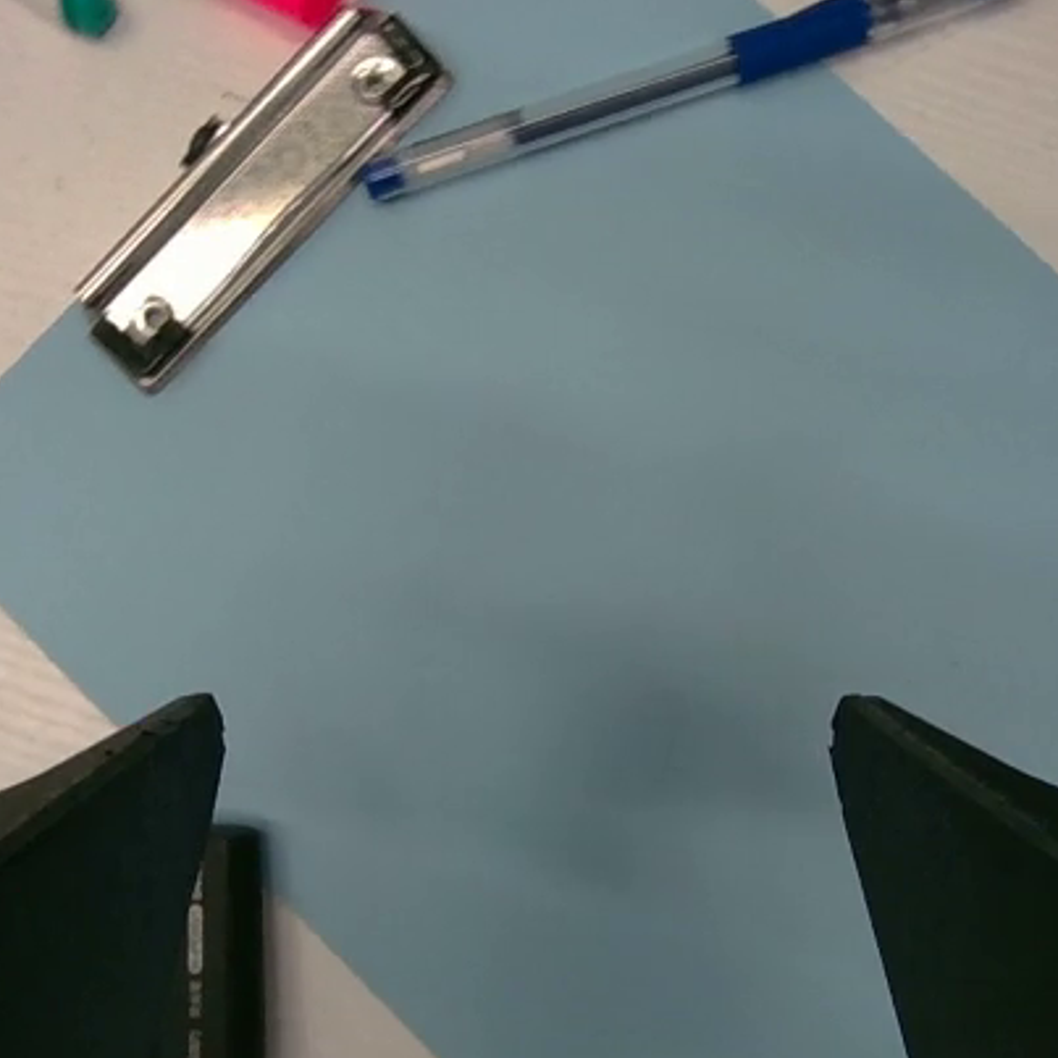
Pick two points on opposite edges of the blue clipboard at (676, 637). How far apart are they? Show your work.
Physical span ≈ 21.4 cm
Endpoints: (350, 960), (1048, 270)
Apparent span = √((1048 - 350)² + (960 - 270)²) = 981 px
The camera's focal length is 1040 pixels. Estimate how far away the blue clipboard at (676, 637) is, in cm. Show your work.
Distance from the camera = focal length × physical span / apparent span = 1040 × 21.4 / 981 = 22.7 cm
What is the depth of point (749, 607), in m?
0.223
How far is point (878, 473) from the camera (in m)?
0.222
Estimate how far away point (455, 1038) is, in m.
0.225
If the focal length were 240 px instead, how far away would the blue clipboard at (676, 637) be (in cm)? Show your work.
Distance from the camera = focal length × physical span / apparent span = 240 × 21.4 / 981 = 5.2 cm
